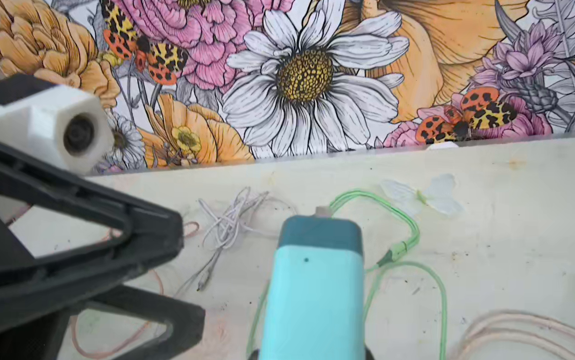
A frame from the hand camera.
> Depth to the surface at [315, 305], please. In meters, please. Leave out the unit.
0.077
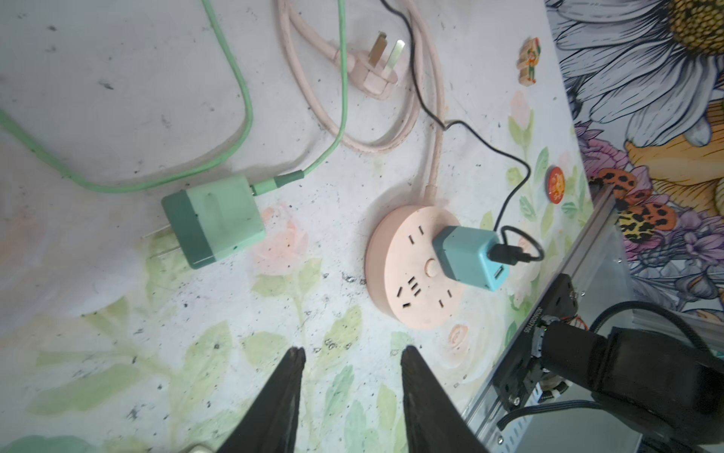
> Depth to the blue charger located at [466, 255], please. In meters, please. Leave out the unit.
0.191
